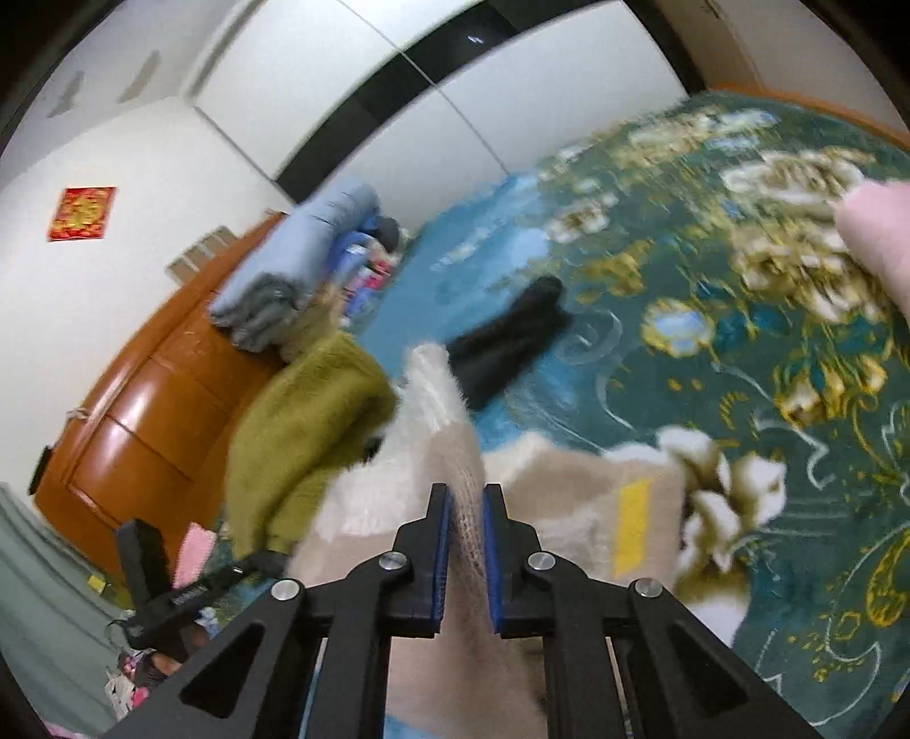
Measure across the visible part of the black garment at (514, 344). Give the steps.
Real size ≈ 6.5 cm
Opposite edges: (495, 318), (529, 365)
Size in pixels = √((529 - 495)² + (365 - 318)²) = 58 px
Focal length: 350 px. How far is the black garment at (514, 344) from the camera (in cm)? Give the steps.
Distance = focal length × real size / size in pixels = 350 × 6.5 / 58 = 39.2 cm
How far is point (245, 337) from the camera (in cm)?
106.1
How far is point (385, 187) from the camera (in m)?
1.546
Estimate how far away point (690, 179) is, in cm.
40.1
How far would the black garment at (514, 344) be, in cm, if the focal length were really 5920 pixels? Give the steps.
Distance = focal length × real size / size in pixels = 5920 × 6.5 / 58 = 663.4 cm
